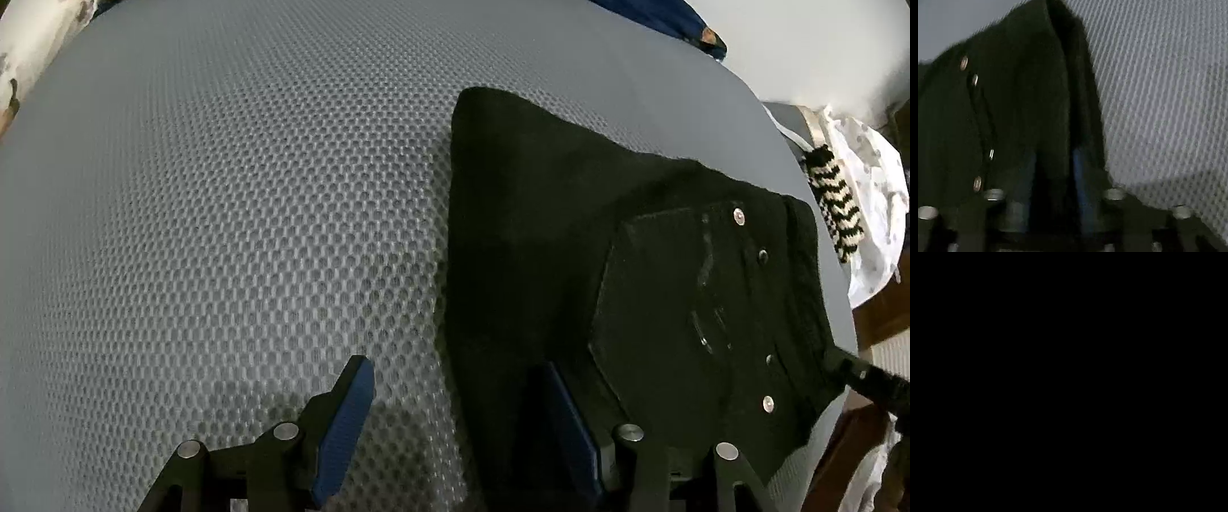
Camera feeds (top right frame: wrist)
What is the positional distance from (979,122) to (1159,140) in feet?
0.451

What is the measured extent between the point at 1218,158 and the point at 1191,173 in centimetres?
2.1

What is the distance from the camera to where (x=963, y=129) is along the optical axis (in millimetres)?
181

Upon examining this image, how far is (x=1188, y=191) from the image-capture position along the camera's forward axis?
0.427 feet

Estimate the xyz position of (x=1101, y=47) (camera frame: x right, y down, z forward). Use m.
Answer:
(0.025, -0.065, 0.180)

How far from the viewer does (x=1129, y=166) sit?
0.150 meters

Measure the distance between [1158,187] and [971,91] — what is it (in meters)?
0.163

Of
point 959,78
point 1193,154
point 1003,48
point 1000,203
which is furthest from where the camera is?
point 959,78

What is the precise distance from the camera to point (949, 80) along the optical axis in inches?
7.71

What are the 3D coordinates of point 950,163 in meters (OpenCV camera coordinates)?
(-0.114, 0.039, 0.189)

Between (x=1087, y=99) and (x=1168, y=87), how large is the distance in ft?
0.197

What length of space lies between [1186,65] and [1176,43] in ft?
0.069

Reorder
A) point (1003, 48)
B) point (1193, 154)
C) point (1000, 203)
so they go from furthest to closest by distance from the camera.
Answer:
point (1003, 48) → point (1193, 154) → point (1000, 203)

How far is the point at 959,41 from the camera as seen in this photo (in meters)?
0.269

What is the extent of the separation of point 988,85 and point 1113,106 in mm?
98

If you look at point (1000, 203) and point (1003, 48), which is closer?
point (1000, 203)

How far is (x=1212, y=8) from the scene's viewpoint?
0.146m

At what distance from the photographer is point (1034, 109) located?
0.147 metres

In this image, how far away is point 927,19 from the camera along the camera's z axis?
351 millimetres

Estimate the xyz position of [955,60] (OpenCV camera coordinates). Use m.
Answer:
(-0.115, -0.061, 0.192)

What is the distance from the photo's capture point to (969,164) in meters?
0.179

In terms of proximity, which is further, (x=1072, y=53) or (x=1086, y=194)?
(x=1072, y=53)

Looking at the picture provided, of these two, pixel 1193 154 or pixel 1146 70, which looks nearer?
pixel 1193 154
